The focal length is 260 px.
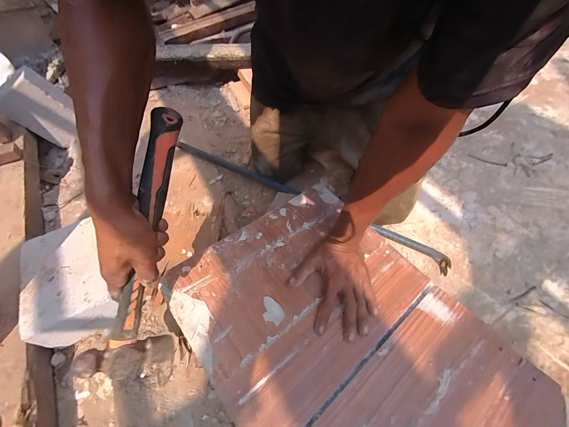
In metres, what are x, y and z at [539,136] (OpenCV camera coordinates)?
(0.723, -0.219, 0.743)

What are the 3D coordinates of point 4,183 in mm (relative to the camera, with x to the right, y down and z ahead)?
(-687, -72, 641)

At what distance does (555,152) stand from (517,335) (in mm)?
546

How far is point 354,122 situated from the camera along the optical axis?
19.31 inches

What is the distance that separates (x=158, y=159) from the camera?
34.6 cm

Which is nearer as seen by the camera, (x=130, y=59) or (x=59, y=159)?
(x=130, y=59)

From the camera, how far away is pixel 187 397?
17.04 inches

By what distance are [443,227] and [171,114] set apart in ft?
1.97

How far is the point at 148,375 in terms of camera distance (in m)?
0.46

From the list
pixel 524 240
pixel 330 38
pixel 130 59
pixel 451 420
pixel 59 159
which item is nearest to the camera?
pixel 330 38

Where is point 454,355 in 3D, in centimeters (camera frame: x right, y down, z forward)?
(26.4, 22.0, 40.6)

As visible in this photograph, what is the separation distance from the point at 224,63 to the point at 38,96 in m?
0.55

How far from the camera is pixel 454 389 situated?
0.38 m

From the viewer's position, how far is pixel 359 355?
40.5 centimetres

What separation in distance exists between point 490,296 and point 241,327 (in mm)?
481

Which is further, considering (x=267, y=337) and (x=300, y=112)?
(x=300, y=112)

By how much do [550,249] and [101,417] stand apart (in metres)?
0.91

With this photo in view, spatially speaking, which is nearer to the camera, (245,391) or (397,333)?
(245,391)

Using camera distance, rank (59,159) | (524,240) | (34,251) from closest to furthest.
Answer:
1. (34,251)
2. (524,240)
3. (59,159)

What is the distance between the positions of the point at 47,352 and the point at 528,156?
45.96 inches

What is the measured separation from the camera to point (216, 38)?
42.42 inches

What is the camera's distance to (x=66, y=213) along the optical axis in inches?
26.16

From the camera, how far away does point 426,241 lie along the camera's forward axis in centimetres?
58.7
